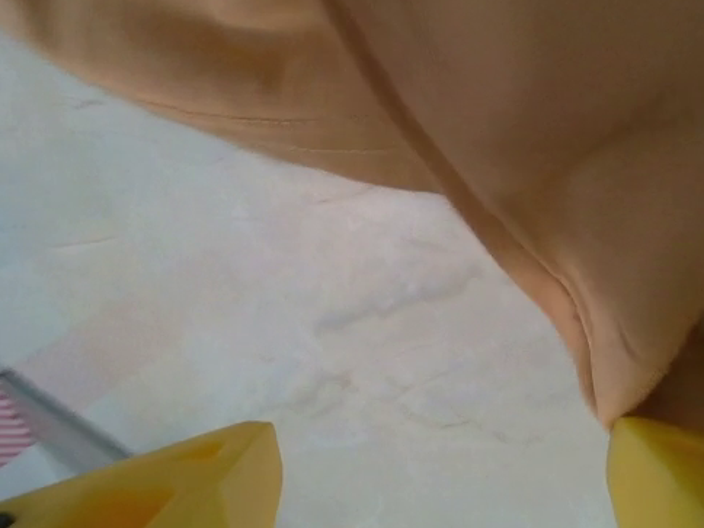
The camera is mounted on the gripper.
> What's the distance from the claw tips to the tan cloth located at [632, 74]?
The separation between the fingertips and the tan cloth located at [632, 74] measures 6 centimeters.
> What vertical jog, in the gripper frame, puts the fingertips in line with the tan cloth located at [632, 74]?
For the arm to point straight at the tan cloth located at [632, 74], its up/down shift in the end effector's frame is 6 centimeters up.
